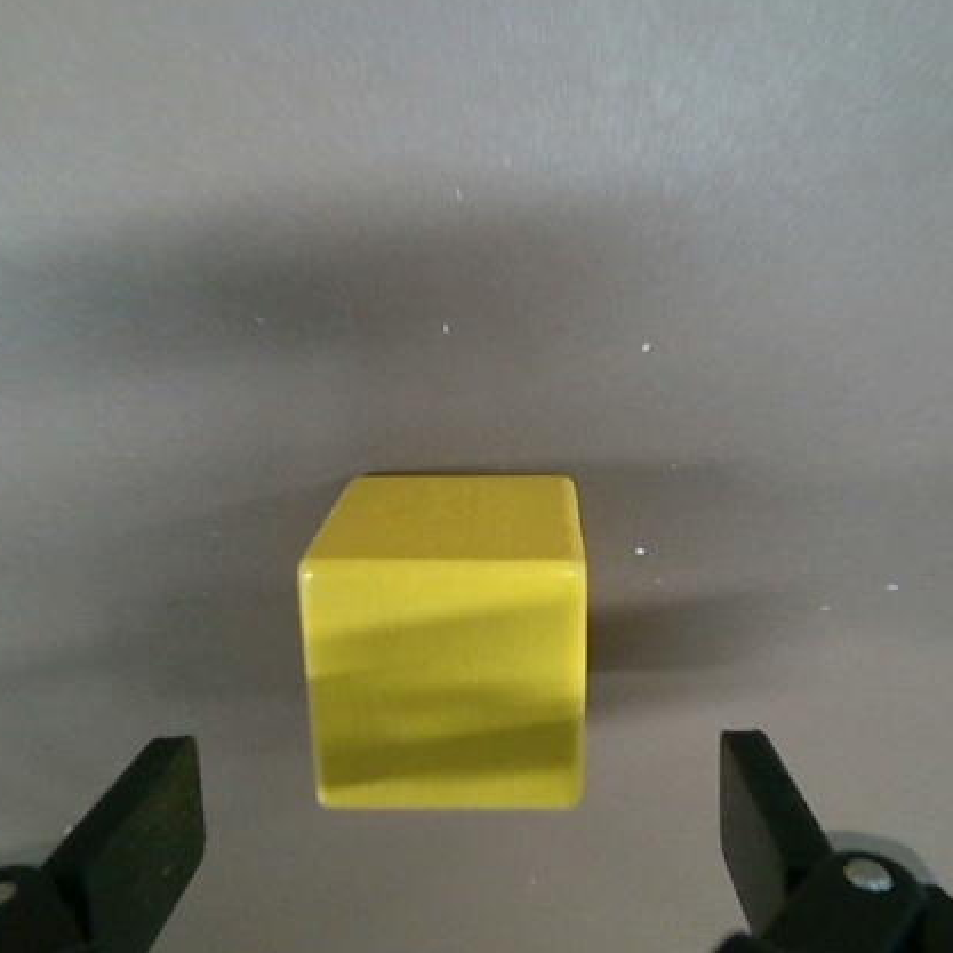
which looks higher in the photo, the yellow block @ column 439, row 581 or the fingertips the yellow block @ column 439, row 581
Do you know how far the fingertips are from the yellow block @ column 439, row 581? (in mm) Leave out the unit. 34
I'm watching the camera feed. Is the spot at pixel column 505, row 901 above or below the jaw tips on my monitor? below
